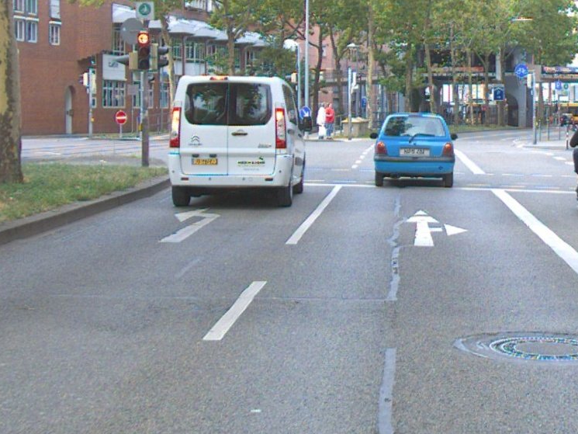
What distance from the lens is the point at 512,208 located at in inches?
758

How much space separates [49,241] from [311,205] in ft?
19.1

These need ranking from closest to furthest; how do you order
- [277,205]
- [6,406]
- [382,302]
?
[6,406], [382,302], [277,205]

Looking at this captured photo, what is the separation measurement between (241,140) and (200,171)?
2.53ft

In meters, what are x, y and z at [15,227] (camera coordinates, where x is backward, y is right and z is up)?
(-14.83, -3.07, -0.10)

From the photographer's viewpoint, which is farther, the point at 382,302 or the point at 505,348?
the point at 382,302

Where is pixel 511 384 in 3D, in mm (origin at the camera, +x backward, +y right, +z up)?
(-7088, 1260, -909)

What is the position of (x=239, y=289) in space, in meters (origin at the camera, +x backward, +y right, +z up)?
(-10.88, -0.41, -0.59)

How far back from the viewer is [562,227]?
16516mm

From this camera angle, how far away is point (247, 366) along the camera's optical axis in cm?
778

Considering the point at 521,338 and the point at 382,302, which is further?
the point at 382,302

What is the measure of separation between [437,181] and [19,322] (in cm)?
1740

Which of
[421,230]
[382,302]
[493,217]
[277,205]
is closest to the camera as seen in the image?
[382,302]

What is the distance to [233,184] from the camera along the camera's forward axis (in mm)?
18937

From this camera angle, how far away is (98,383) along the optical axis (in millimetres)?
7340

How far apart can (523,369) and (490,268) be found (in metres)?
4.81

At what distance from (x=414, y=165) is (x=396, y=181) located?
2442 millimetres

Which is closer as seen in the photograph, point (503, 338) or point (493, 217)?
point (503, 338)

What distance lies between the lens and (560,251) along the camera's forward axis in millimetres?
13669

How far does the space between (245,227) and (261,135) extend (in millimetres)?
2942

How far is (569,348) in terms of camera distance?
8232 millimetres

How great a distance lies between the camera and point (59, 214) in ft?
54.6

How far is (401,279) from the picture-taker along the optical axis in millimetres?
11483
